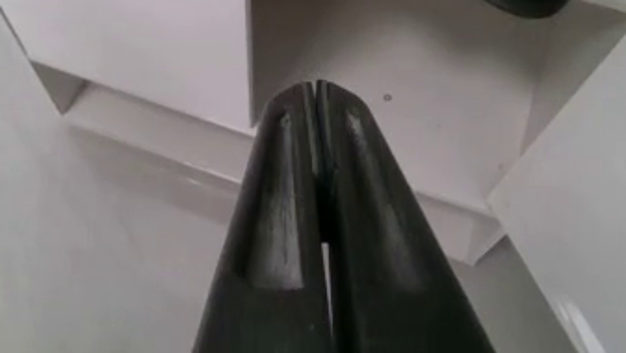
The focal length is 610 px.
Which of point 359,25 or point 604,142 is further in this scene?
point 359,25

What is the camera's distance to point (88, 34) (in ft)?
1.924

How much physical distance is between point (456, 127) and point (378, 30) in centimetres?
14.7

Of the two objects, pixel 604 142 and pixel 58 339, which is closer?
pixel 604 142

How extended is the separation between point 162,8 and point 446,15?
362mm

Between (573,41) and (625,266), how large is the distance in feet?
0.750

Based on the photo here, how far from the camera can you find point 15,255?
752 millimetres

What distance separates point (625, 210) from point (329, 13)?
392 mm

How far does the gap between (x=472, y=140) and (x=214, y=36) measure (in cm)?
30.7

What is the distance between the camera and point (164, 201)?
78.7 centimetres

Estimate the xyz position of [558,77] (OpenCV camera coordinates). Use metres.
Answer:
(0.240, -0.099, 0.610)

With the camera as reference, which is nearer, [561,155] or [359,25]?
[561,155]

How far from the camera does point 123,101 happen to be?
0.792 metres

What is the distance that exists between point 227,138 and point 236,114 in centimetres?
15.0

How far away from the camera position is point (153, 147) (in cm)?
78.3

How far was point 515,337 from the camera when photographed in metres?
0.757

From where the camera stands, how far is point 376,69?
2.285ft

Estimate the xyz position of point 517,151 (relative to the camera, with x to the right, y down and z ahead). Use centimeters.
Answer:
(21.7, -2.8, 66.6)

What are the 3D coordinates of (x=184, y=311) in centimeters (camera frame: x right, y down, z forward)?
(-15.6, 16.2, 74.3)

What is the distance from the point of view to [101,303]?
74.1cm

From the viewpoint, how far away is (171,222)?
0.778 metres
